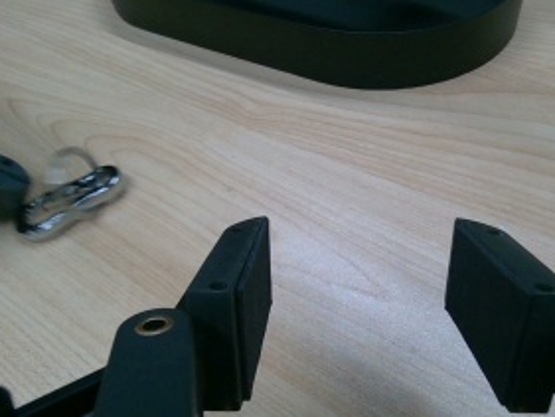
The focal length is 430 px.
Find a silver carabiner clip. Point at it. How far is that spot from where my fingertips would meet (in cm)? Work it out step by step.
Where the fingertips would meet: pixel (359, 262), depth ≈ 11.2 cm
Silver carabiner clip: pixel (74, 202), depth ≈ 18.3 cm
Forward = object depth − fingertip depth = 18.3 − 11.2 = 7.1 cm
Right of the fingertips ≈ -11.6 cm
Down from the fingertips ≈ -2.1 cm
Distance = √(forward² + right² + down²) = √(7.1² + (-11.6)² + (-2.1)²) = 13.8 cm
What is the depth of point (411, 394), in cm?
12.8
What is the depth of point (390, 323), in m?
0.14
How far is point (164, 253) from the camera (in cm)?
16.9
